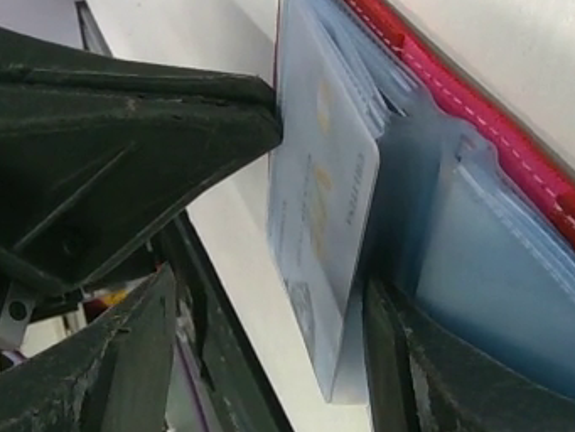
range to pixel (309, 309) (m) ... 0.173
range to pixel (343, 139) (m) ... 0.131
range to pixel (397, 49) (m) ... 0.125
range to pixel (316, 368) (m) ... 0.175
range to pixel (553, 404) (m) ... 0.076
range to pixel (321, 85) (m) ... 0.138
